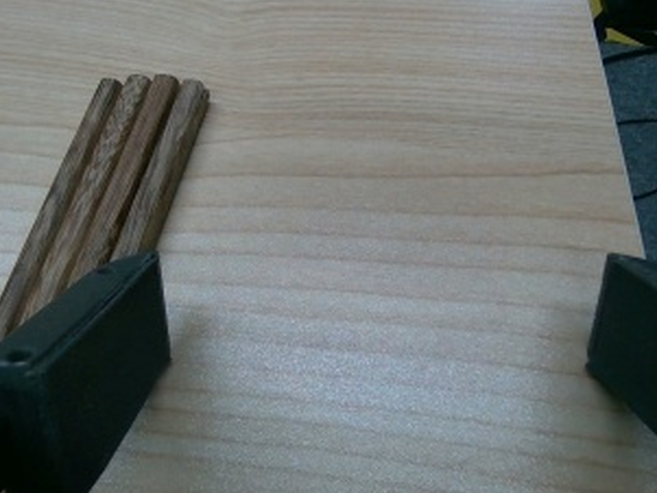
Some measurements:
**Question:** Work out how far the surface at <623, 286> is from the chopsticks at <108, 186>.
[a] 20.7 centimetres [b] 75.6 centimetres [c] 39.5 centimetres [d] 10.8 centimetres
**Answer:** [d] 10.8 centimetres

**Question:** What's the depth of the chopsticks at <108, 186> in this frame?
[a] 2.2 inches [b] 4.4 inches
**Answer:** [b] 4.4 inches

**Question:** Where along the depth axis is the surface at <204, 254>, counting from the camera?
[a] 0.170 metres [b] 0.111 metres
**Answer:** [b] 0.111 metres

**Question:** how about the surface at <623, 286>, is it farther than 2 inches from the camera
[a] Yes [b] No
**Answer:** [a] Yes

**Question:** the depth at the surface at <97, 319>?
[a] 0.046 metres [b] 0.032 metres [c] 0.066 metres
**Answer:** [c] 0.066 metres

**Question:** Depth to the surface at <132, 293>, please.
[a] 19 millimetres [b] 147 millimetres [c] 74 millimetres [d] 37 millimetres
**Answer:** [c] 74 millimetres

